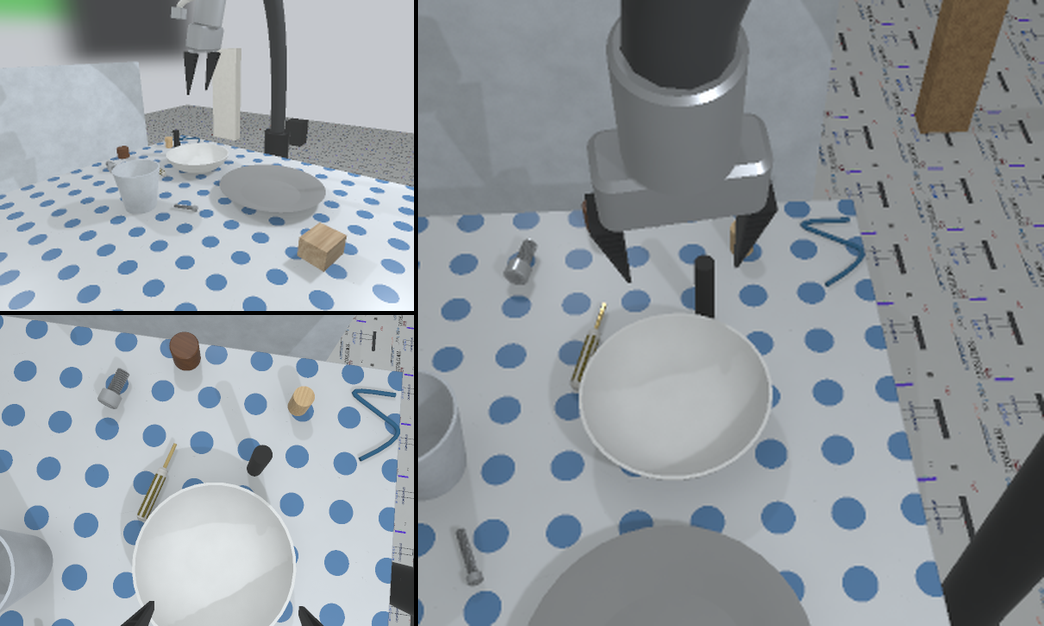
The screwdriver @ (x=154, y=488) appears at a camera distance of 358 mm.
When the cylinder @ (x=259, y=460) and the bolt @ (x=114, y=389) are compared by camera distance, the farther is the bolt.
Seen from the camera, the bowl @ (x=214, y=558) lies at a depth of 350 mm.
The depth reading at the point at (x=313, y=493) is 359 mm.
